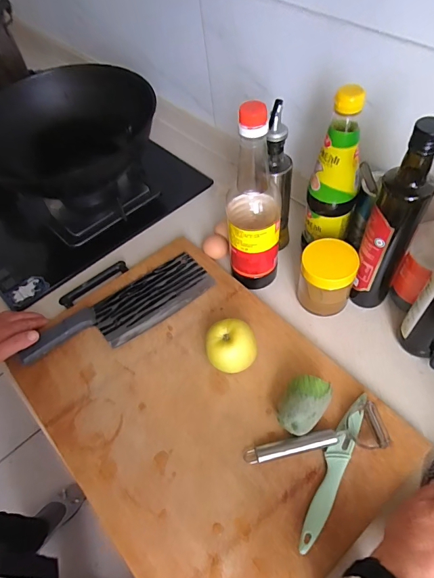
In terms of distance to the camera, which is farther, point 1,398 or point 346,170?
point 1,398

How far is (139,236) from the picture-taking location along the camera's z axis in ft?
2.424

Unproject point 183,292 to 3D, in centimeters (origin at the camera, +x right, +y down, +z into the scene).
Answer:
(-5.2, 0.6, 61.4)

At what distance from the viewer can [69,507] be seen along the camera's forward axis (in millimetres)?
1107

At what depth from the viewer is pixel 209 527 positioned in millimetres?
411

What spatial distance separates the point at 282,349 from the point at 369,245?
0.182 metres

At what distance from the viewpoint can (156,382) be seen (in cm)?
52.0

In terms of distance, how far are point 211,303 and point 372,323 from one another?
0.246 m

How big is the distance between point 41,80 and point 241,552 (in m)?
0.887

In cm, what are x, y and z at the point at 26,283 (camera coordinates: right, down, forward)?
(-32.8, -0.8, 67.2)

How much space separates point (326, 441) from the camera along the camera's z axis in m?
0.439

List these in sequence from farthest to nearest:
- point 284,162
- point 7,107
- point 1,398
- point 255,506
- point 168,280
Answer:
point 1,398, point 7,107, point 168,280, point 284,162, point 255,506

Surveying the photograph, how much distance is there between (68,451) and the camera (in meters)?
0.478

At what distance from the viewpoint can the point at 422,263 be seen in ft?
1.659

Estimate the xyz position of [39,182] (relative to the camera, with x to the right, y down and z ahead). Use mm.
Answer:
(-267, -159, 598)

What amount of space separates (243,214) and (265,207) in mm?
35

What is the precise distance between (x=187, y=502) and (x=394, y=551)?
21.8 centimetres

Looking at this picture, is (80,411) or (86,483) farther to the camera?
(80,411)

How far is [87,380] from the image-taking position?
21.10 inches

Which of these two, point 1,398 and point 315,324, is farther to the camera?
point 1,398

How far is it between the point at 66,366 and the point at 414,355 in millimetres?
499

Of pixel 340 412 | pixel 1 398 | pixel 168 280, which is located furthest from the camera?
pixel 1 398

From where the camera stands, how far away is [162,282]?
24.60 inches
